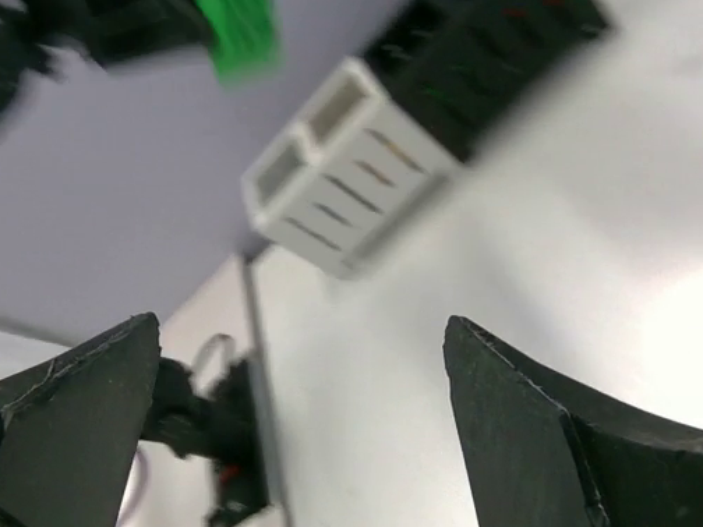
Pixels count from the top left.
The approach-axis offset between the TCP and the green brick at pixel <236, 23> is 19 cm.
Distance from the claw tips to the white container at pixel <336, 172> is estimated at 41 cm.
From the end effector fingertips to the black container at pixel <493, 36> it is 43 cm.
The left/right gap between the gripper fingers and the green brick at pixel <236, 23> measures 4 cm left.
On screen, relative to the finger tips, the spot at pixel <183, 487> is lower.
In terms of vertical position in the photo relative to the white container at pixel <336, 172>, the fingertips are further down.
